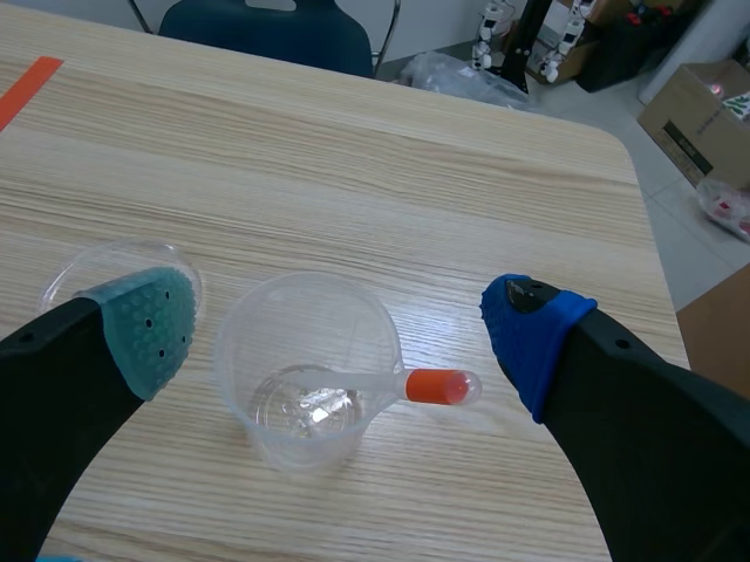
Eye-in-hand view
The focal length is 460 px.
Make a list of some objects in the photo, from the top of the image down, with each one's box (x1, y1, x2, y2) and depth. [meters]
- dark blue chair: [159, 0, 400, 77], 0.980 m
- cardboard box: [526, 41, 599, 84], 1.680 m
- clear plastic bag: [400, 52, 532, 110], 1.529 m
- cardboard box: [638, 60, 750, 190], 1.571 m
- clear plastic bag: [696, 179, 750, 242], 1.472 m
- clear petri dish: [38, 239, 204, 321], 0.295 m
- cardboard box: [677, 265, 750, 399], 0.652 m
- clear plastic cup: [216, 273, 403, 474], 0.227 m
- plastic dropper: [287, 369, 482, 405], 0.166 m

